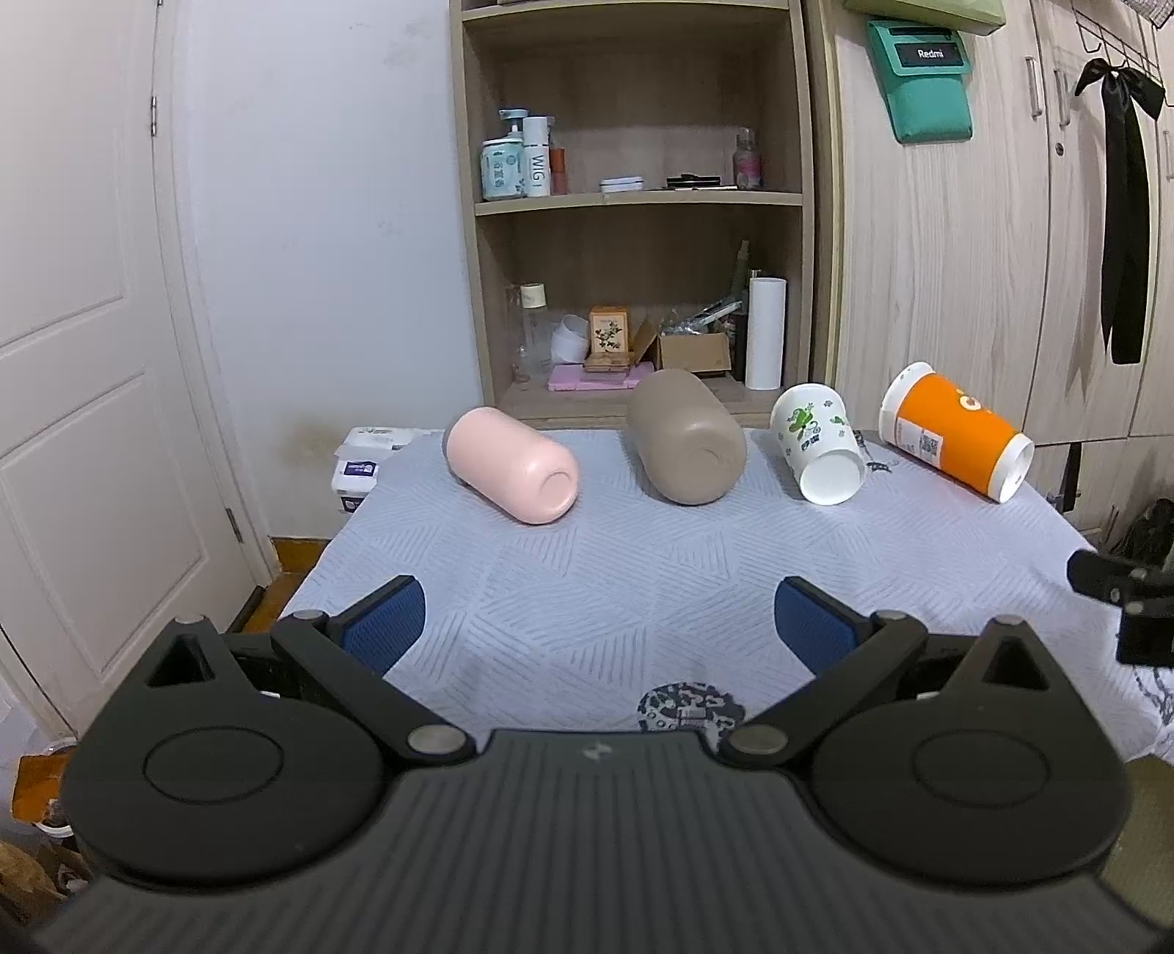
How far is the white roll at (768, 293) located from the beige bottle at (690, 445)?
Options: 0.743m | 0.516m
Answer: 0.516m
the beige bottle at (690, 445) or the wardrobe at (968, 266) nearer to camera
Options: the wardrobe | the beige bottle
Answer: the beige bottle
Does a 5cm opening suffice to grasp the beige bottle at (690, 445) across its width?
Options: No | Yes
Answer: No
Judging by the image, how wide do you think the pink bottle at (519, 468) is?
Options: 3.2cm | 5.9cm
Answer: 5.9cm
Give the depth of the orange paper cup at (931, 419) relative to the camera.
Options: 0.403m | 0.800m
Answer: 0.403m
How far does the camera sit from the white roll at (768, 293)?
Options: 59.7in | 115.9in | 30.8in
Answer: 30.8in
